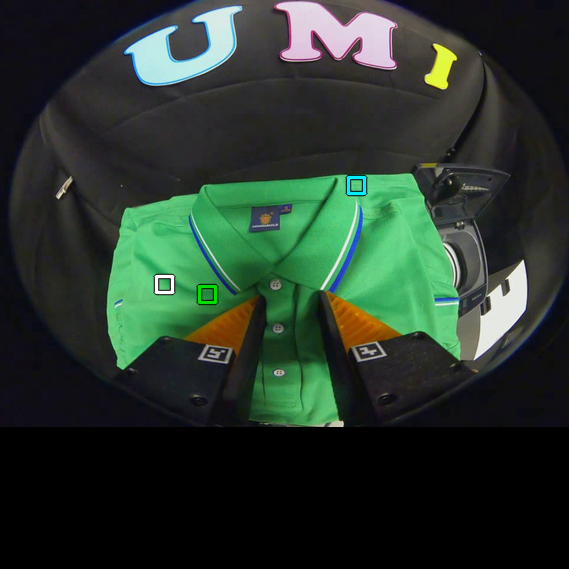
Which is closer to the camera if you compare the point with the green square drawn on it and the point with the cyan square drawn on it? the point with the green square drawn on it
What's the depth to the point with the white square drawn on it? 14.6 cm
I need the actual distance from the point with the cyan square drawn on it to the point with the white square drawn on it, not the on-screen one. 22.8 cm
